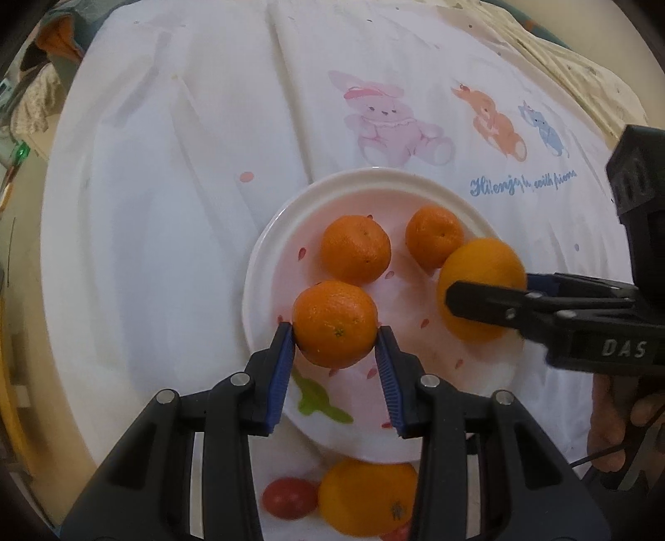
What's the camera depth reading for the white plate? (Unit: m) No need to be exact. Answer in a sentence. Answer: I'd say 0.15 m.
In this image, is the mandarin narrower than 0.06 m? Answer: Yes
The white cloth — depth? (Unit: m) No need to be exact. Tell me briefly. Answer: Around 0.15 m.
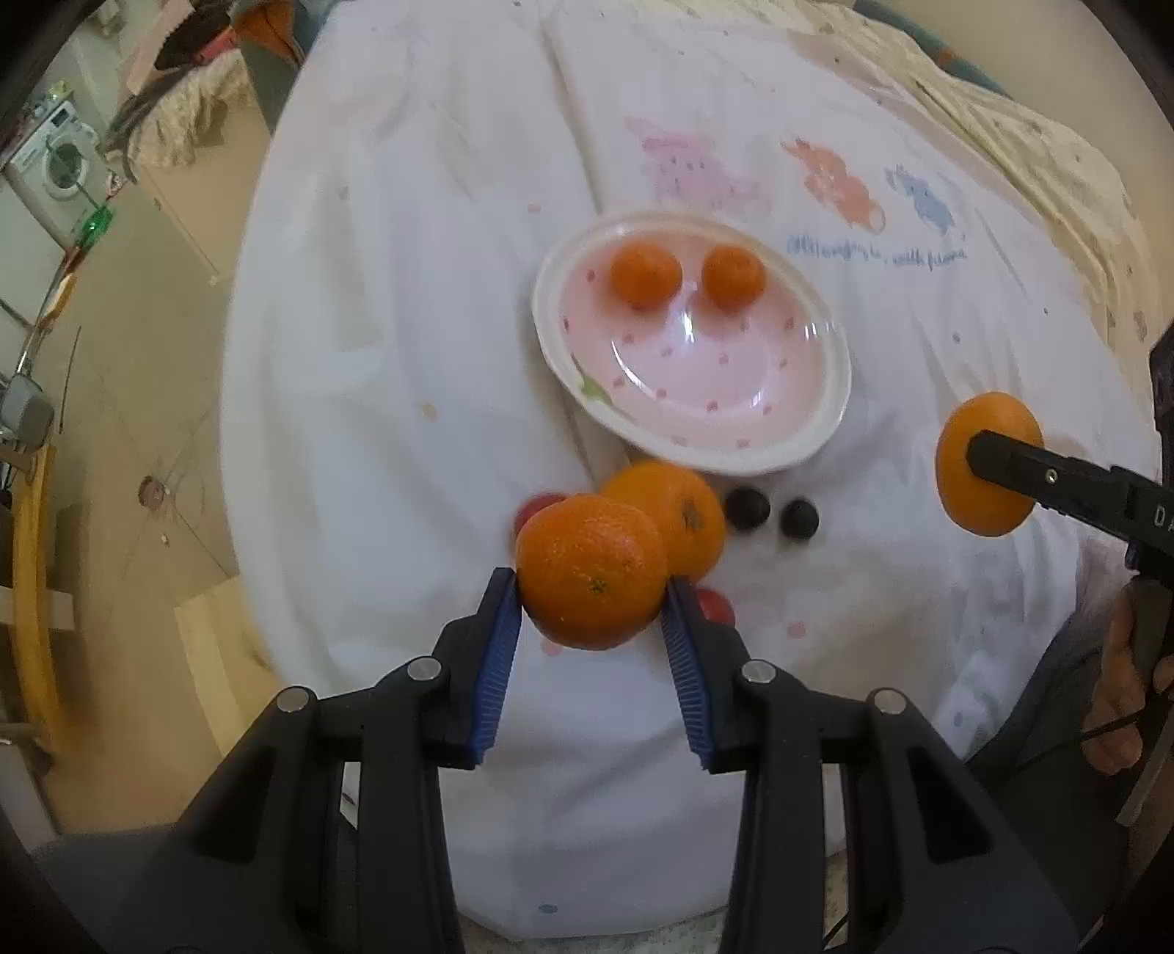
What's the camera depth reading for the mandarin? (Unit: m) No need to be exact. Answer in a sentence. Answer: I'd say 0.11 m.
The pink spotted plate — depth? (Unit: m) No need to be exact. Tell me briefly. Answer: Around 0.25 m.
